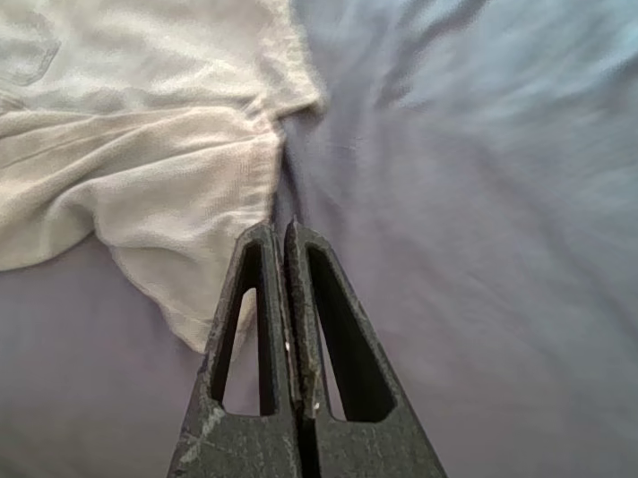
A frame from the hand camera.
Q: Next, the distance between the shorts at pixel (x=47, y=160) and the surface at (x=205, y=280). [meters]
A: 0.193 m
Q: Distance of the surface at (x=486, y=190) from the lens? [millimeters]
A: 485 mm
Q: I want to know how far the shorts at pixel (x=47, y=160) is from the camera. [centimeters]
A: 47.9 cm
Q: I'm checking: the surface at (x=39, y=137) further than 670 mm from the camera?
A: no
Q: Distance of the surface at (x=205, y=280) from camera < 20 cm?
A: no
